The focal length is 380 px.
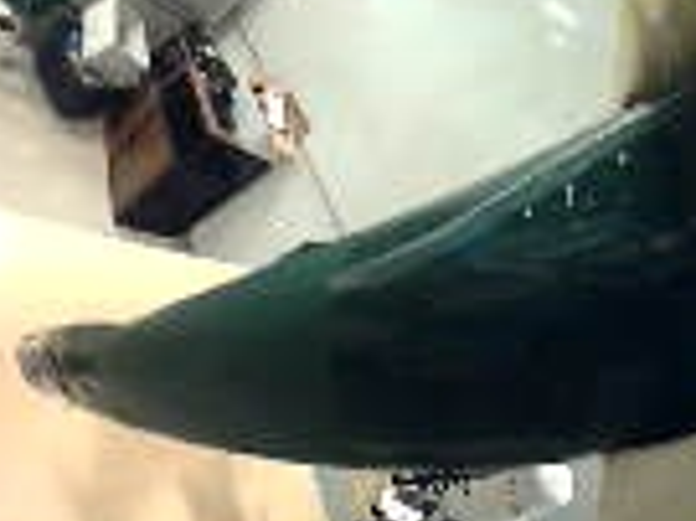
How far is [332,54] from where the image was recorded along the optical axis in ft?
5.569

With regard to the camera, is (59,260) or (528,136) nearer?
(59,260)

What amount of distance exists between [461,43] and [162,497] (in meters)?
1.719

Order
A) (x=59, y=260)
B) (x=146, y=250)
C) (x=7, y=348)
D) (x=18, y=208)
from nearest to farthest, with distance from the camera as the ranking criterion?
1. (x=7, y=348)
2. (x=59, y=260)
3. (x=146, y=250)
4. (x=18, y=208)

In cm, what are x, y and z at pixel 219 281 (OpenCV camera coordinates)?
(-32.4, 5.9, 96.2)

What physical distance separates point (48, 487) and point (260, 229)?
141.7 cm

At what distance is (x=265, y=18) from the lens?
1904 mm

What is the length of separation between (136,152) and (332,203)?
96.2cm

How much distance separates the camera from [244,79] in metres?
1.907

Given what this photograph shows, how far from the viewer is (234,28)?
1999mm

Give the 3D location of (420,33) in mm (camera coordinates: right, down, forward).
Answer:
(364, -932, 1530)

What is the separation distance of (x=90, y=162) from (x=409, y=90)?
1.568 m

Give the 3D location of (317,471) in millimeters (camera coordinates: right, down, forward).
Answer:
(-69, 804, 1423)

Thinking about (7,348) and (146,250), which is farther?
(146,250)

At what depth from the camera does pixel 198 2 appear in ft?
5.907

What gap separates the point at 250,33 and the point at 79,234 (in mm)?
1837

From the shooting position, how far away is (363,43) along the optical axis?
64.59 inches

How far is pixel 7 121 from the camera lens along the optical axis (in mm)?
1184

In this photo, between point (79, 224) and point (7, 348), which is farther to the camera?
point (79, 224)

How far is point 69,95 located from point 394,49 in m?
1.573

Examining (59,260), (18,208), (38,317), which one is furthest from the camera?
(18,208)

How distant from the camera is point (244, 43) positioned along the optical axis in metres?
1.940

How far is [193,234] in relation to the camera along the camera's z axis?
190.0 centimetres
